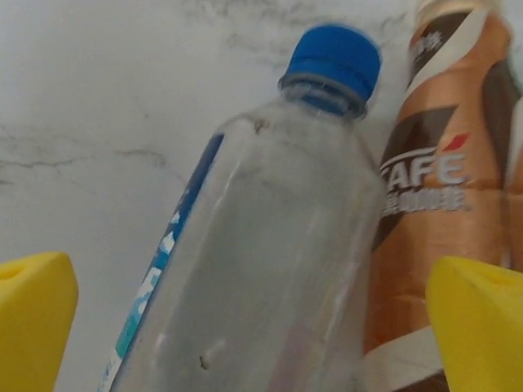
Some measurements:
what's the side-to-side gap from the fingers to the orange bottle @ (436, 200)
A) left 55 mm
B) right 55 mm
B)
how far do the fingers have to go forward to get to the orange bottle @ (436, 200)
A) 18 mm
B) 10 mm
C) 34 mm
C)
